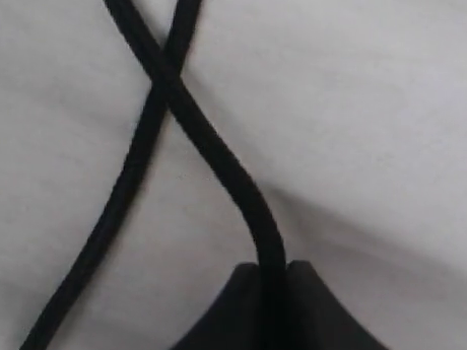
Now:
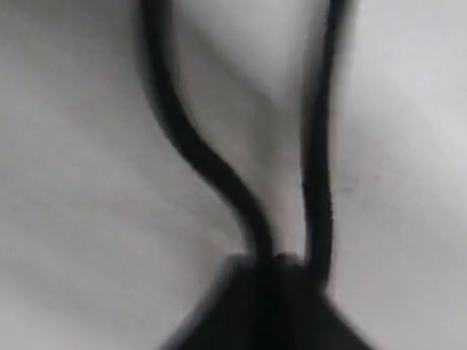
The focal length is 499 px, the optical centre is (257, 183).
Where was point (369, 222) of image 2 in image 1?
[171, 198]
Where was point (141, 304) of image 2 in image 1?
out of view
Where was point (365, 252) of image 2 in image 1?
[181, 229]
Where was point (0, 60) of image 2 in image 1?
out of view
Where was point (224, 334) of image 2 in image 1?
on the gripper
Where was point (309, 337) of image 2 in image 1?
on the gripper
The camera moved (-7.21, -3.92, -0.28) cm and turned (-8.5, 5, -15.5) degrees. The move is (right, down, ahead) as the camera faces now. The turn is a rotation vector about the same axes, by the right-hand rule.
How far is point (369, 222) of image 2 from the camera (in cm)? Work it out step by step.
Match in image 1: (171, 198)
Lens distortion: small
With the camera's turn undone = (171, 198) rotated by (8.5, -5, 15.5) degrees = (134, 94)
Shift in x = 134 - 369 = -235 px
Pixels from centre = 134 - 257 = -123 px
Depth = (focal length * move right - pixels from centre * move ahead) / shift = (499 * (-7.21) - (-123) * (-0.28)) / (-235) = (-3597.79 - 34.44) / (-235) = -3632.23 / (-235) = 15.5 cm
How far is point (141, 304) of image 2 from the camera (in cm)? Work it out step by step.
Match in image 1: out of view, so can't triangulate
Depth ≈ 16.2 cm
